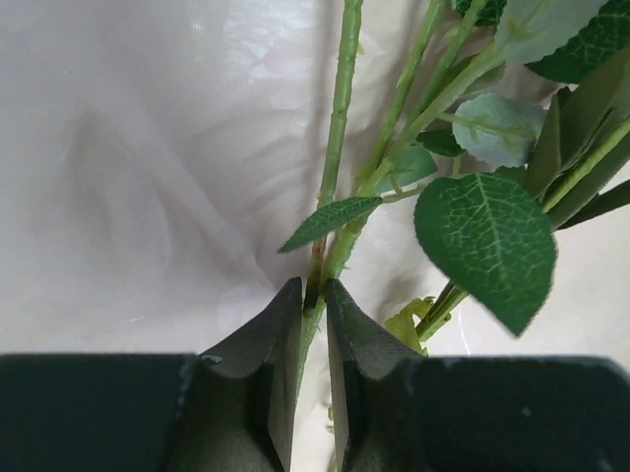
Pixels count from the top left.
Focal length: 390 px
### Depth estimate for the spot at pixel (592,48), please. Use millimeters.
101 millimeters

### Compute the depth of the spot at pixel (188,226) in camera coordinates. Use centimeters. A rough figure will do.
13 centimeters

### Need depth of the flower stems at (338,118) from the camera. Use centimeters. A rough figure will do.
12 centimeters

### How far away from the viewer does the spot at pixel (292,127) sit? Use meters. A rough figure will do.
0.12 meters

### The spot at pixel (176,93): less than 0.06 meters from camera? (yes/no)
no

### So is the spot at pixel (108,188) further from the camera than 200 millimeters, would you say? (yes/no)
no

